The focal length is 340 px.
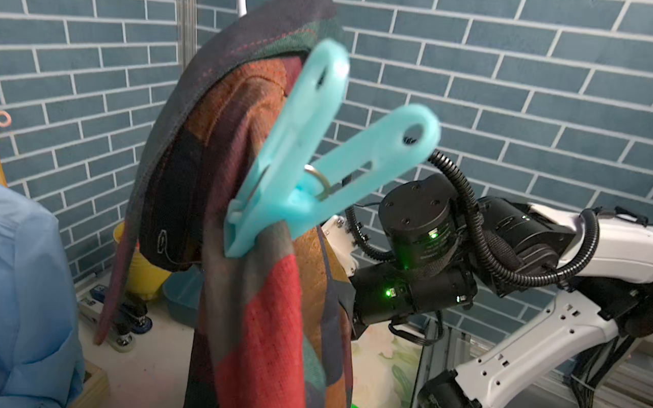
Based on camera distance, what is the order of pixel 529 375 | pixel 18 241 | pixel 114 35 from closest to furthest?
1. pixel 18 241
2. pixel 529 375
3. pixel 114 35

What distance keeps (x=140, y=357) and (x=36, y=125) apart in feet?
1.433

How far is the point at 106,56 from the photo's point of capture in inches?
25.61

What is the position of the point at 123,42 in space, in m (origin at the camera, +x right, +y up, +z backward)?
(-0.430, 0.318, -0.682)

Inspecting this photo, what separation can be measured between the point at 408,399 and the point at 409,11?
26.24 inches

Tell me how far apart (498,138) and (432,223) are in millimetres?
481

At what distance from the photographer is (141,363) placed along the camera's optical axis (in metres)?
0.567

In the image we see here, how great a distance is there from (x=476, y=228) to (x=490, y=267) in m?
0.042

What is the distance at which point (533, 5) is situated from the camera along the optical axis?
0.608 metres

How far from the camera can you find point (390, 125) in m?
0.084

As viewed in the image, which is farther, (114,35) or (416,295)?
(114,35)

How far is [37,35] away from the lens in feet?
1.707

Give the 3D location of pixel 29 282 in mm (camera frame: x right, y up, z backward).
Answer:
(-306, -76, -308)

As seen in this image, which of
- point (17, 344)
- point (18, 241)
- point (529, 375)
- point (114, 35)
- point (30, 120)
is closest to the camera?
point (18, 241)

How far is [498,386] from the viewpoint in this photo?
18.87 inches

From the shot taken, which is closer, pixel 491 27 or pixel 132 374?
pixel 132 374

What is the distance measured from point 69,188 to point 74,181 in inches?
0.62

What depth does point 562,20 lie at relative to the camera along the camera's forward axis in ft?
1.977

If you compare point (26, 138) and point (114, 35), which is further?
point (114, 35)

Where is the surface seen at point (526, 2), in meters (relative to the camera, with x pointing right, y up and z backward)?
(0.306, 0.295, -0.608)

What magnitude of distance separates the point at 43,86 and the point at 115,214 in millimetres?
330

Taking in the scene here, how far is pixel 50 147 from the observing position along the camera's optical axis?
587mm

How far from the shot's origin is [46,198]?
0.601 metres
